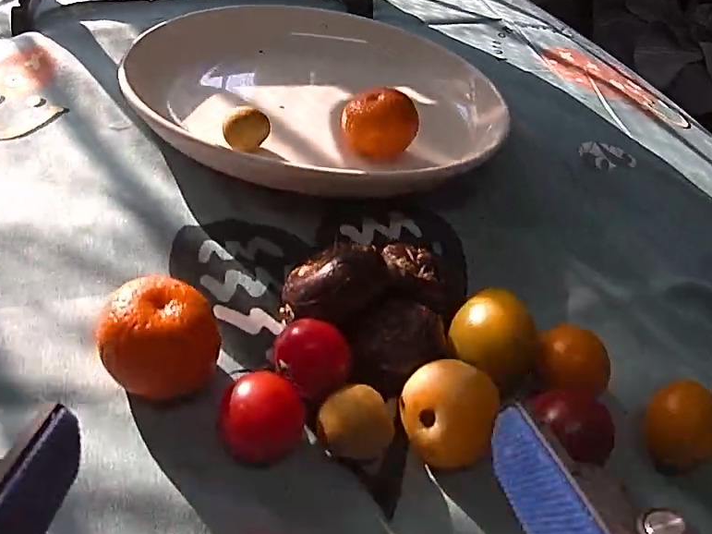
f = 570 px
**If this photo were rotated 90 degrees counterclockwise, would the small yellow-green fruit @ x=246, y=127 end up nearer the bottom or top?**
Bottom.

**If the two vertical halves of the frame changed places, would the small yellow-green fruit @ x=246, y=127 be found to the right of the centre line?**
Yes.

